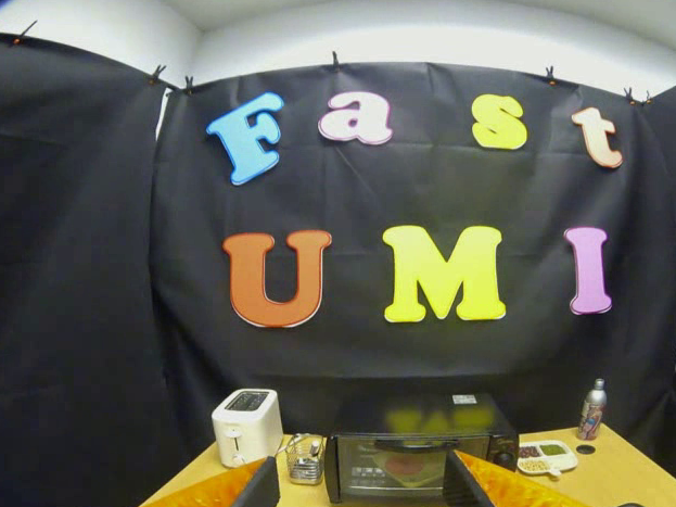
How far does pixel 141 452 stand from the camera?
2.324 ft

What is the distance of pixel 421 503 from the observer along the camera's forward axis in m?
0.439

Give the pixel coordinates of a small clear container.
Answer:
(304, 458)

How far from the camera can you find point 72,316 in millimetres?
652

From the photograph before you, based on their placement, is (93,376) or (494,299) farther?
(494,299)

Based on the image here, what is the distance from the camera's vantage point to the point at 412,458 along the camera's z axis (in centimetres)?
45.9

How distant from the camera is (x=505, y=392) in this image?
79.4 centimetres

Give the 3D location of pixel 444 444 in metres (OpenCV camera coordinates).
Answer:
(0.164, 0.332, 0.442)

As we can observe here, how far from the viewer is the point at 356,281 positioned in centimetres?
91.2

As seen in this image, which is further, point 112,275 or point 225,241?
point 225,241

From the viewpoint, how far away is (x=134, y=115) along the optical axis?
0.893 meters

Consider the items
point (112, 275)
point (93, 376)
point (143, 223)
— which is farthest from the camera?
point (143, 223)

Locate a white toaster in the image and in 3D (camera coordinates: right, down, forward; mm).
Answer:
[246, 426], at (-193, 384, 601)

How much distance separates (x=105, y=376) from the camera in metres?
0.697

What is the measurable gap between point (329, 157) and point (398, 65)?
462 millimetres

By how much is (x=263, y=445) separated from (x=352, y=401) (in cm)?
22.6

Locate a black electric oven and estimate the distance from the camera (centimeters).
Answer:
(418,450), 45.0 centimeters

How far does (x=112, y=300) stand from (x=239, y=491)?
0.887 metres

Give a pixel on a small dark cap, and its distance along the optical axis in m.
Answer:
[586, 448], 0.533 m

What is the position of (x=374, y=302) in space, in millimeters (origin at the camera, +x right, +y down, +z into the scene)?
(97, 145, 898)

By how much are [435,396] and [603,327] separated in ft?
2.037
